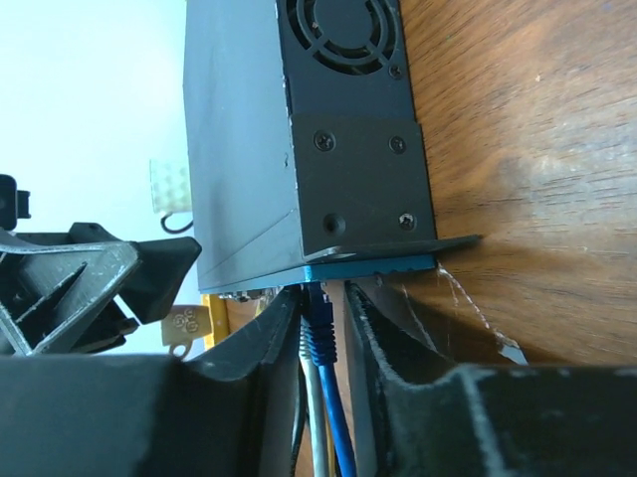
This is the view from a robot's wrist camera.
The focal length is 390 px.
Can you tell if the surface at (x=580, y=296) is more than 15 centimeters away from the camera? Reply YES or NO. NO
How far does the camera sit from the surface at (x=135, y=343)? 71.1 centimeters
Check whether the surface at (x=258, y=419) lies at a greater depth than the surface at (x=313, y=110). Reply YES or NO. NO
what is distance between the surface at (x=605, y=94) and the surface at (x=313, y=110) 6.8 centimeters
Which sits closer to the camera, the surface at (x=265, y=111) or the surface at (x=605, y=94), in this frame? The surface at (x=605, y=94)
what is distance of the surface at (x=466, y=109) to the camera 10.4 centimeters
